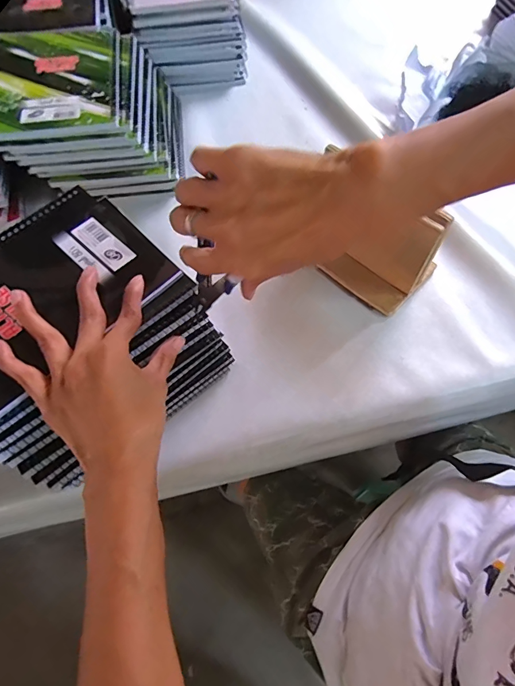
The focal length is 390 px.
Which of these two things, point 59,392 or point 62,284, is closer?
point 59,392

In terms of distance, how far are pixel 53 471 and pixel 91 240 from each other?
0.669ft

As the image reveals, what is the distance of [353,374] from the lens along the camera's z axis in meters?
0.409

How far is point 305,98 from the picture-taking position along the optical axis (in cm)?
63.2

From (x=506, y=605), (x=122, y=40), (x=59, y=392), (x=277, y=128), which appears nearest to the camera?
(x=506, y=605)

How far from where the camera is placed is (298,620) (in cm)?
45.5

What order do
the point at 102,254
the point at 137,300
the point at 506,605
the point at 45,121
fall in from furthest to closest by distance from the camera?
the point at 45,121 → the point at 102,254 → the point at 137,300 → the point at 506,605

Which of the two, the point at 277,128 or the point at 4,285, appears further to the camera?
the point at 277,128

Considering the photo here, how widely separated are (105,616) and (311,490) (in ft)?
1.312

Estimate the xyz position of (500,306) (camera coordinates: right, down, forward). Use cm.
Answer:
(28.8, -4.4, 43.7)

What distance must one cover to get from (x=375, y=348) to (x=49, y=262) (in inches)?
12.94

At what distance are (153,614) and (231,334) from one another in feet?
0.845

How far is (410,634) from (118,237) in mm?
430

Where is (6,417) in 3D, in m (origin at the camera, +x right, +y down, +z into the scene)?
(-0.181, 0.054, 0.296)

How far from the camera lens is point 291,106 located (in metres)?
0.630

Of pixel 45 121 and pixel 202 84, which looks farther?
pixel 202 84

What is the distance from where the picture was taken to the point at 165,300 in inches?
13.11

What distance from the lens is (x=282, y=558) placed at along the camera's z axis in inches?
19.08

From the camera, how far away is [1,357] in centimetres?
28.9

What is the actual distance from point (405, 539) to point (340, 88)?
0.654 m

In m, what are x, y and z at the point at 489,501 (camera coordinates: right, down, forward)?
(0.220, 0.150, 0.352)

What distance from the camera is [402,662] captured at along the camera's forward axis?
31.6cm

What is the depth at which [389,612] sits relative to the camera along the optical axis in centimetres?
34.8
